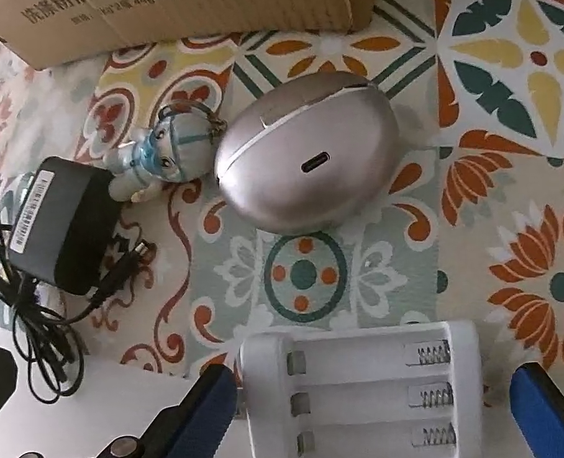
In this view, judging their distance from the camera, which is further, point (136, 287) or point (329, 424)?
point (136, 287)

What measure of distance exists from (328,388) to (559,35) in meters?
0.180

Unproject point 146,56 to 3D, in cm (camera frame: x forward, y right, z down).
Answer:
(18.9, -7.9, -9.5)

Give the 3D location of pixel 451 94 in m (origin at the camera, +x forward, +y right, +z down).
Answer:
(0.133, 0.063, -0.054)

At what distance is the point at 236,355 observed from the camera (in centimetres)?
13.4

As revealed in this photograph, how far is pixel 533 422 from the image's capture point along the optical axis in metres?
0.075

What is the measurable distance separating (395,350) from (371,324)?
1.4cm

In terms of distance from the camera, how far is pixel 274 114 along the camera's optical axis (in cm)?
11.7

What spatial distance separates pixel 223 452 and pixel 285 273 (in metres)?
0.073

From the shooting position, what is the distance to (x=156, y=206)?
6.29 inches

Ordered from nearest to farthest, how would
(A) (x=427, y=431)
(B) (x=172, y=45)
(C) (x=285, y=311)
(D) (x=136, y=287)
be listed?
(A) (x=427, y=431) → (C) (x=285, y=311) → (D) (x=136, y=287) → (B) (x=172, y=45)

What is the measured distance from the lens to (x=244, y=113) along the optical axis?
12.6 cm

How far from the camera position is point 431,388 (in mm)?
103

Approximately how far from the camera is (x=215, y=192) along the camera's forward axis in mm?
152

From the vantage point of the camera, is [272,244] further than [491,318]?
Yes

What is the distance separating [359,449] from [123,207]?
13.9 centimetres

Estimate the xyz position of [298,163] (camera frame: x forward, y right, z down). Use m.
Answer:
(0.112, 0.004, -0.019)

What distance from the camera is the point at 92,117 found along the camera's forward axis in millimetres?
190

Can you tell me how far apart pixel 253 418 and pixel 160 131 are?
0.105 metres

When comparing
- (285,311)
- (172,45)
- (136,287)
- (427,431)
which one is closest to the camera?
(427,431)

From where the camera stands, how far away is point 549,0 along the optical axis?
13.1 centimetres

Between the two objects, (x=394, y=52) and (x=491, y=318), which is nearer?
(x=491, y=318)

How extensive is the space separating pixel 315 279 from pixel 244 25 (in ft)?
0.391
